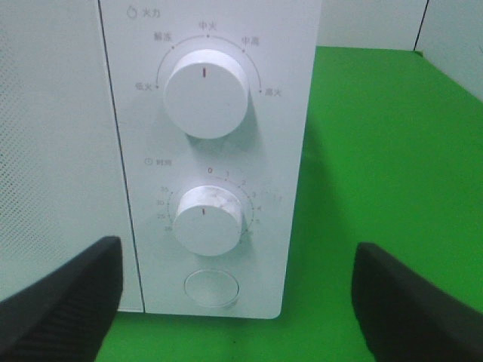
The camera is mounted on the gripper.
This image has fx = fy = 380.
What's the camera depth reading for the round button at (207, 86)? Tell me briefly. Close to 0.159 m.
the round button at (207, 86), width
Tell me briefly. About 0.035 m, judging by the image.
